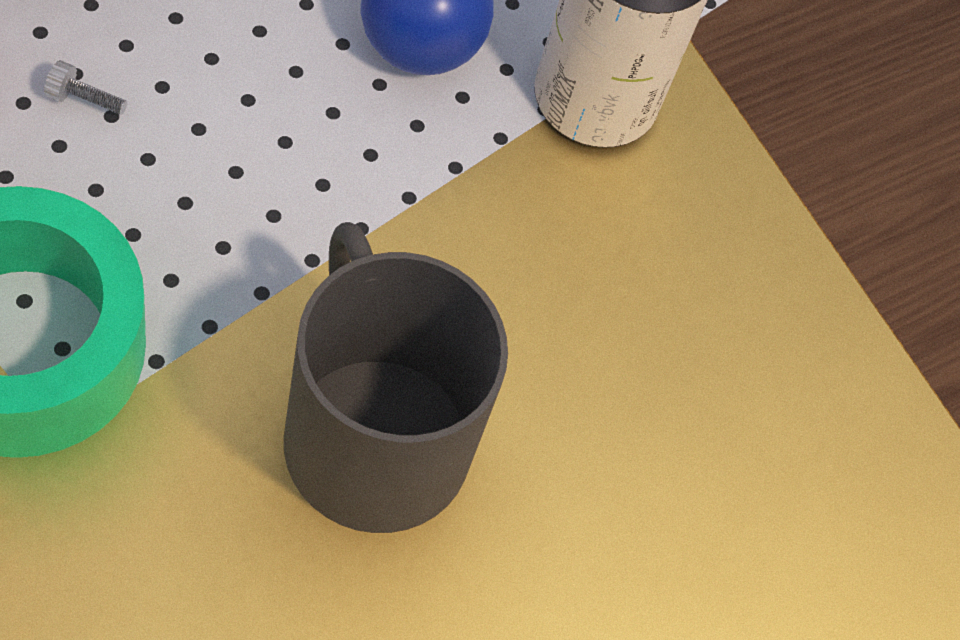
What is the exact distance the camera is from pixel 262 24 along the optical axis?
0.911m

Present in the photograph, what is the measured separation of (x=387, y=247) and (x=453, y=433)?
6.96 inches

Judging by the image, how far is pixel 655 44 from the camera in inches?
32.53

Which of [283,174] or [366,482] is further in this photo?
[283,174]

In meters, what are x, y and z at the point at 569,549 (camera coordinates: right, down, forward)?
(0.041, 0.104, 0.806)

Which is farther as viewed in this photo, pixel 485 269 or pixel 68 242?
pixel 485 269

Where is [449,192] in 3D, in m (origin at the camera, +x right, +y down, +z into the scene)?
(-0.015, -0.063, 0.883)

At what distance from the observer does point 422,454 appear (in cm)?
71.8

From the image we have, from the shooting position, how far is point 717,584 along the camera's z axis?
80.9cm

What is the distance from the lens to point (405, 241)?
0.866 meters

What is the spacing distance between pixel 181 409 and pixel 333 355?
2.90 inches

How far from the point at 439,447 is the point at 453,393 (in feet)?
0.340

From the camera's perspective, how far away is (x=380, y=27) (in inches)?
34.22

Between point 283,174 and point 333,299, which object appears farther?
point 283,174

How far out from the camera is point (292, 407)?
75.5cm

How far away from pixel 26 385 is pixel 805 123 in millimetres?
1305

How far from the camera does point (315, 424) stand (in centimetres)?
72.7
